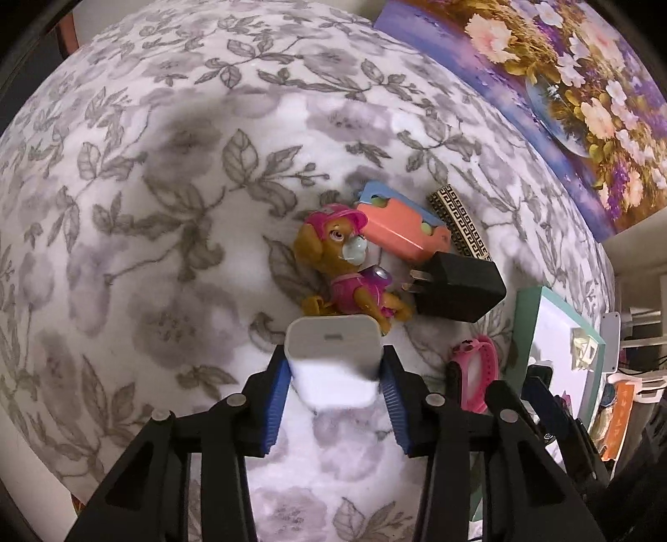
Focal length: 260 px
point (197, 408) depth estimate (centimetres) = 12.3
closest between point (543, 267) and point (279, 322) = point (279, 322)
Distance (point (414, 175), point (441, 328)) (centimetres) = 12.1
